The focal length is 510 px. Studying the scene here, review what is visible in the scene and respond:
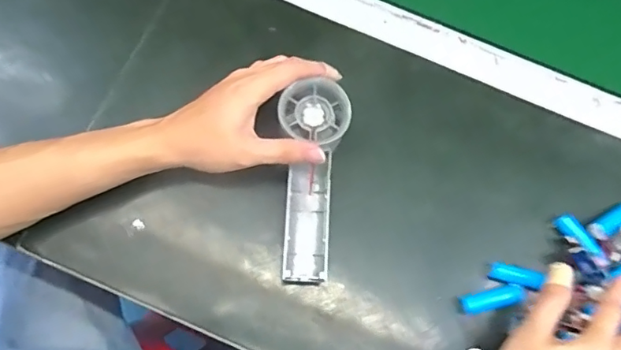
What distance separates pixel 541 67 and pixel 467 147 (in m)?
0.109

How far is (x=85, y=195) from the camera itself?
15.96 inches

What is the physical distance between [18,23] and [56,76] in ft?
0.197

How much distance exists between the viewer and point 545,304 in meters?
0.390

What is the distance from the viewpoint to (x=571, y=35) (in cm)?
62.5

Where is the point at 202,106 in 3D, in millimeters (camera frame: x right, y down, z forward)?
(-83, -53, 398)

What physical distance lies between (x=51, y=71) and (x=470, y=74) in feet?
1.322

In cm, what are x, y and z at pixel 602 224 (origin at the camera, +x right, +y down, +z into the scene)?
(24.5, 4.1, 43.2)

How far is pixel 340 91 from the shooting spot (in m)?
0.411

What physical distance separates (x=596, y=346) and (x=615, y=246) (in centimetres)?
9.7

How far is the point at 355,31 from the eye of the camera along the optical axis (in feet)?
1.604

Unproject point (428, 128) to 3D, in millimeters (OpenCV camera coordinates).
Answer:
(107, -42, 468)

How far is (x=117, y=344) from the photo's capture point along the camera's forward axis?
0.593 m

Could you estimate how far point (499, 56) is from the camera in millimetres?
488

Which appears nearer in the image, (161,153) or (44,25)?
(161,153)

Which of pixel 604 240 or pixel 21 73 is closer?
pixel 604 240

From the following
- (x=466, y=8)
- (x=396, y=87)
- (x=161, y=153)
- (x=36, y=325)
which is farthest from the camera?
(x=466, y=8)

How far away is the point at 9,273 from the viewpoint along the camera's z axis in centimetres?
59.7

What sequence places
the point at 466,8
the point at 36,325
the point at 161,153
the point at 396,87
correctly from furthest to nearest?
the point at 466,8
the point at 36,325
the point at 396,87
the point at 161,153

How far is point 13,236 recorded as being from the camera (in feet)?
1.336

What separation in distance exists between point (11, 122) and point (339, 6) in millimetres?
332

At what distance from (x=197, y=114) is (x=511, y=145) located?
0.916 feet
